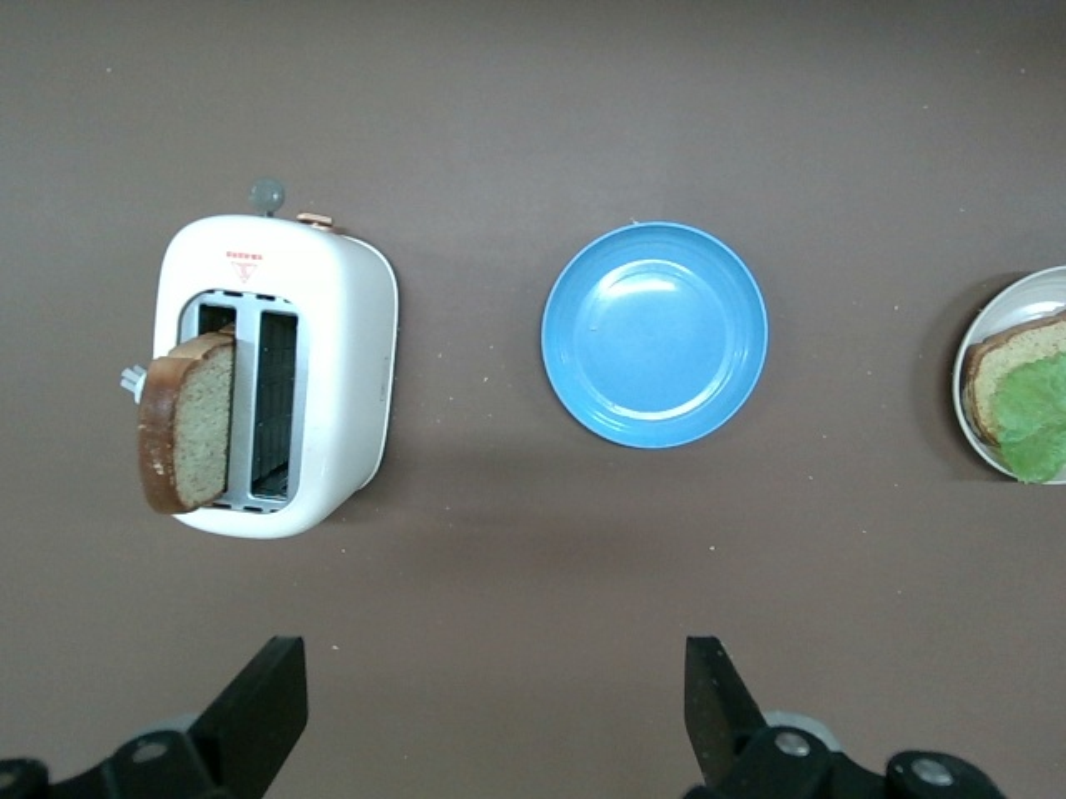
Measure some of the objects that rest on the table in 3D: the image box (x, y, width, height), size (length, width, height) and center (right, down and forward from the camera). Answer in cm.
blue plate: [541, 221, 227, 227]; [19.4, 19.4, 2.2]; [10.8, -5.6, 57.9] cm

